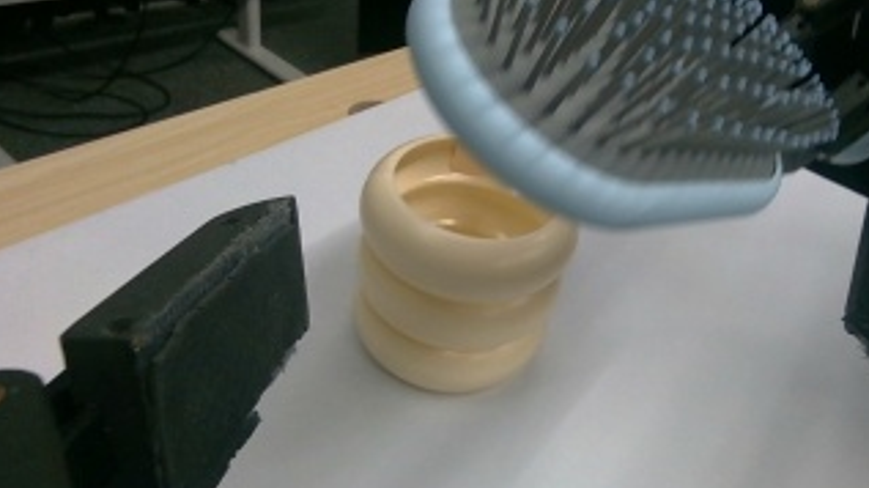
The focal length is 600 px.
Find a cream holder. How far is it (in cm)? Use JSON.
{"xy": [464, 250], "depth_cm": 24.2}
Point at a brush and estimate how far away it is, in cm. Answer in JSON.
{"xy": [634, 143], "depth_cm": 11.1}
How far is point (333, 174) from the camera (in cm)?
41.1
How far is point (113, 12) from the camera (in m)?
1.78
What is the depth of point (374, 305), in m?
0.28
